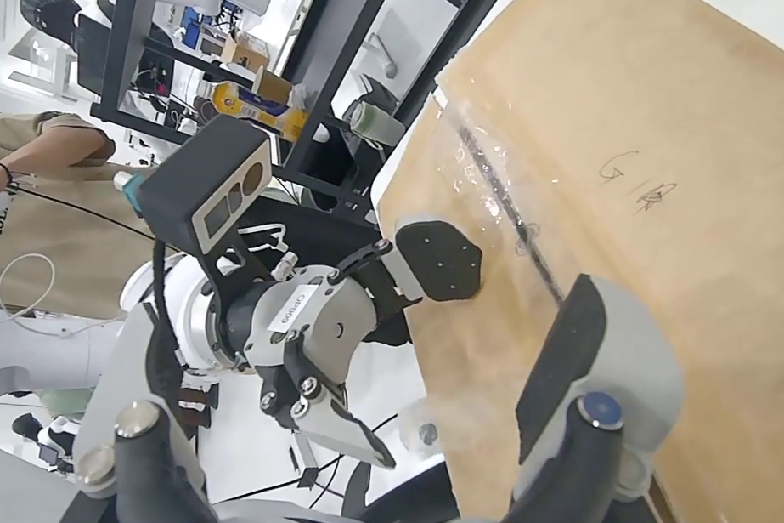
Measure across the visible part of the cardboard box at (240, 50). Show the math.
Actual size ≈ 16.8 cm
Opposite edges: (224, 44), (268, 60)
Size in the image = √((268 − 224)² + (60 − 44)²) = 47 px
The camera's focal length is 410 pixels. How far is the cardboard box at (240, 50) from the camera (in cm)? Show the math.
Depth = focal length × actual size / size in the image = 410 × 16.8 / 47 = 146.6 cm
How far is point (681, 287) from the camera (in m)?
0.15
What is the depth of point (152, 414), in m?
0.08
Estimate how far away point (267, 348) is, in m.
0.22
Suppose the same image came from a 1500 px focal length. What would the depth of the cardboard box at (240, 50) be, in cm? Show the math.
Depth = focal length × actual size / size in the image = 1500 × 16.8 / 47 = 536.2 cm
